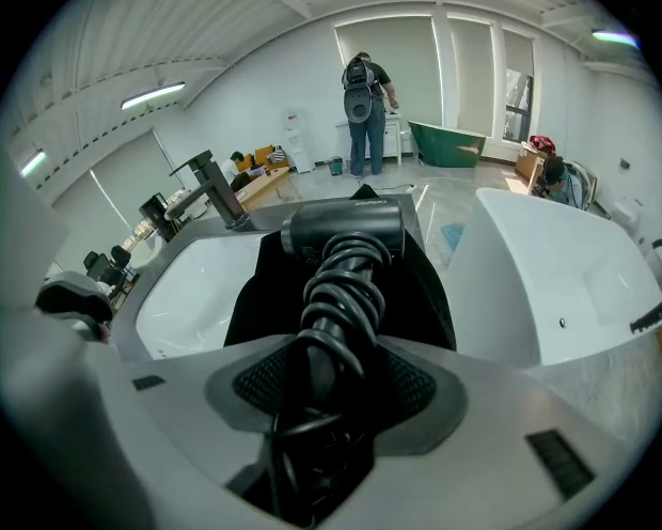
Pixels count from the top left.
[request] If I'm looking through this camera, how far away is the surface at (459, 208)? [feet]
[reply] about 4.4 feet
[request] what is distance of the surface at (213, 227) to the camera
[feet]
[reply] about 1.3 feet
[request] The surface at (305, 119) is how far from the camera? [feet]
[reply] about 7.9 feet
